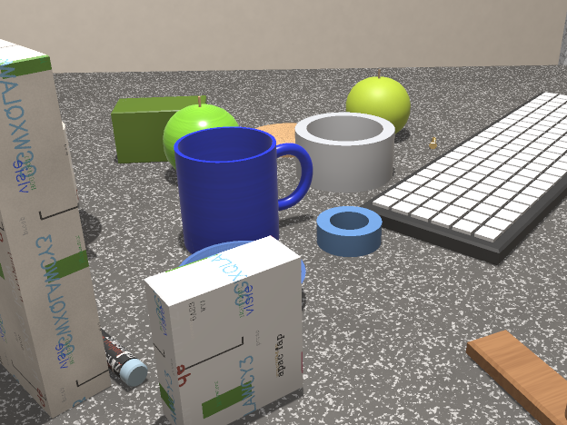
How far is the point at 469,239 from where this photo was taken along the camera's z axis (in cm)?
50.4

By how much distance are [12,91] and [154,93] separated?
2.137ft

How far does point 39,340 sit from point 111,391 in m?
0.061

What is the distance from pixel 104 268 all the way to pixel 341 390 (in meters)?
0.225

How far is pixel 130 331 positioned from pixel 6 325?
0.086m

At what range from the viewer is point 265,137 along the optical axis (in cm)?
52.7

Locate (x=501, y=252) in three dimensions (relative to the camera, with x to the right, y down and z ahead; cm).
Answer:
(16.6, 3.0, 49.0)

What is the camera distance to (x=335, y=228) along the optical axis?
0.516m

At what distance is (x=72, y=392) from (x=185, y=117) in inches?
12.49

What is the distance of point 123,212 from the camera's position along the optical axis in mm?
595

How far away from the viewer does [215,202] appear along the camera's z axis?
0.488 m

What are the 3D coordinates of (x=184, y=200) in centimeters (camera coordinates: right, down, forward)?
(-7.7, -1.0, 50.6)

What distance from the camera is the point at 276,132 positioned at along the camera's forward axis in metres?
0.765

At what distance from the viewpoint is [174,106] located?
0.687 metres

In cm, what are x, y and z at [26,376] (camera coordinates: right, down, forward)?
(-14.5, 9.3, 37.4)

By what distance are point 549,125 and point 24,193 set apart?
0.598 meters

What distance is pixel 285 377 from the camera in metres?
0.369

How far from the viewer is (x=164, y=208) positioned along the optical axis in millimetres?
600
